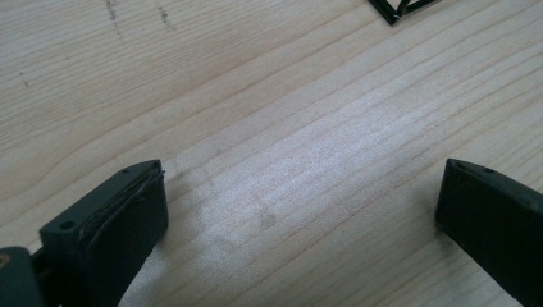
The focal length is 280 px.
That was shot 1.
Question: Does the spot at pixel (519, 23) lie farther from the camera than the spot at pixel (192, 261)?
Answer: yes

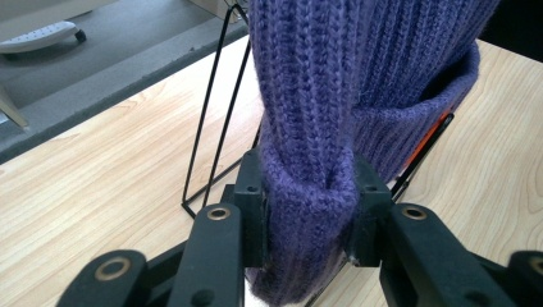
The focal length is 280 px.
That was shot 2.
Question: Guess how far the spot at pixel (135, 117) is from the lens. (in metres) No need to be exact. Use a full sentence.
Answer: The spot at pixel (135, 117) appears at a camera distance of 0.37 m.

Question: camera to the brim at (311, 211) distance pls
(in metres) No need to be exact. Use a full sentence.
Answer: Along the camera's viewing axis, the brim at (311, 211) is 0.07 m out.

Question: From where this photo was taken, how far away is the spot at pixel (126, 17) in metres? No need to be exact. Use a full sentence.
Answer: The spot at pixel (126, 17) has a depth from the camera of 1.66 m.

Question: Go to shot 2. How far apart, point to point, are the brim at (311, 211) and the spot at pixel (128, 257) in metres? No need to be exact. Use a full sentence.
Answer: Measured point to point, the brim at (311, 211) and the spot at pixel (128, 257) are 0.04 m apart.

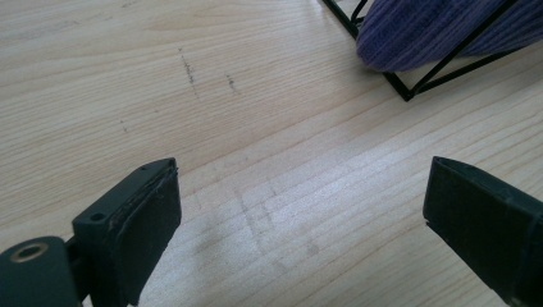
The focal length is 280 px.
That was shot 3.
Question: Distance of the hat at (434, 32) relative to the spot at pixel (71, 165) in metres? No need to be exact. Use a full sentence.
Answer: The estimated distance from the hat at (434, 32) to the spot at pixel (71, 165) is 0.19 m.

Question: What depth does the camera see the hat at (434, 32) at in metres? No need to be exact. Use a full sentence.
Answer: The hat at (434, 32) lies at roughly 0.13 m from the camera.

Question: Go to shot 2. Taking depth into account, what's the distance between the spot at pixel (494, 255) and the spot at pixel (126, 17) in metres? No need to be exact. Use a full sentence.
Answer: Taking depth into account, the spot at pixel (494, 255) and the spot at pixel (126, 17) are 2.00 m apart.

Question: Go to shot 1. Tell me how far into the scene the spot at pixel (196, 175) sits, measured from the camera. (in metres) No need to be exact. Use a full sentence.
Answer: The spot at pixel (196, 175) sits 0.10 m from the camera.

